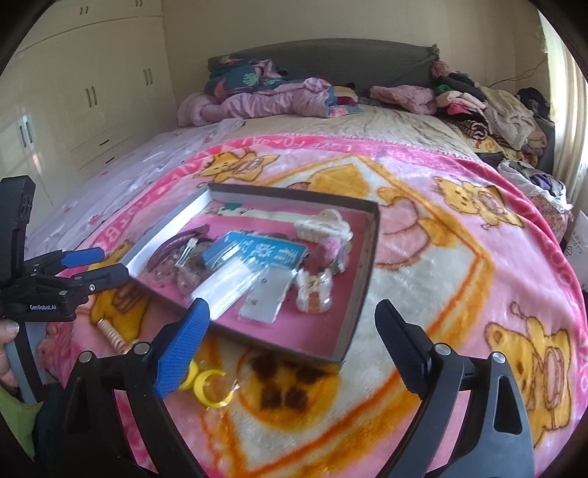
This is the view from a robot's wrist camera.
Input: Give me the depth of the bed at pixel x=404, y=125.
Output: 86.6 cm
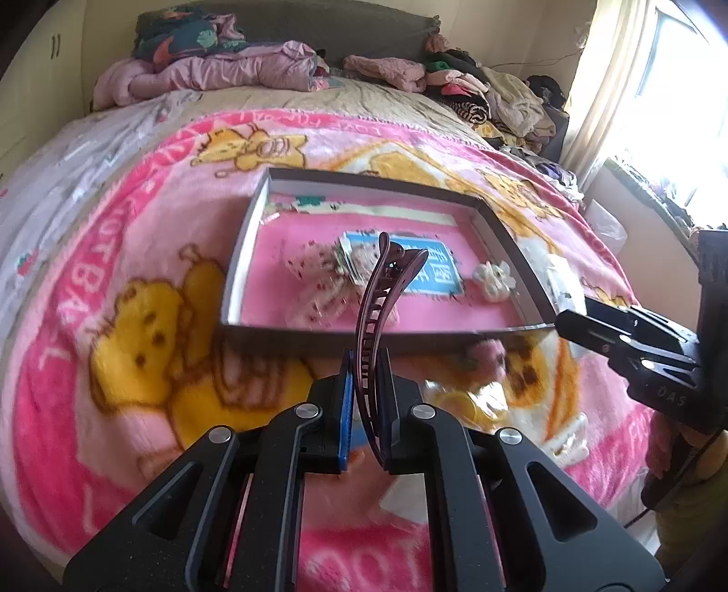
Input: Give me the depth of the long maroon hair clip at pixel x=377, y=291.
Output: 11.7 cm
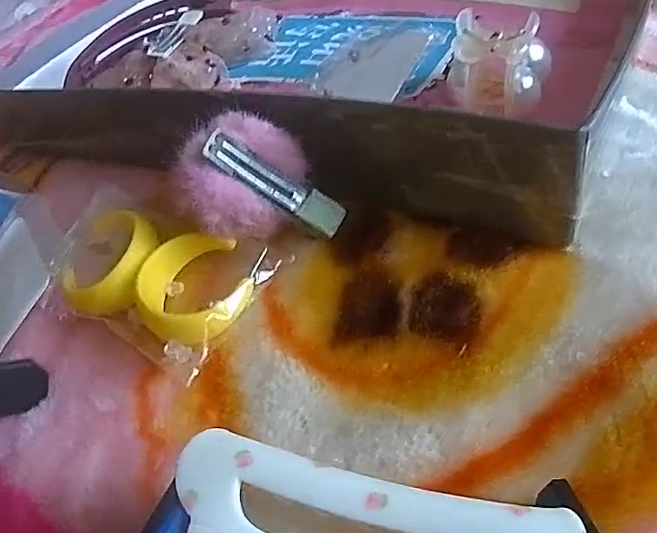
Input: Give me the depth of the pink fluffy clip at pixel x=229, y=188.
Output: 16.7 cm
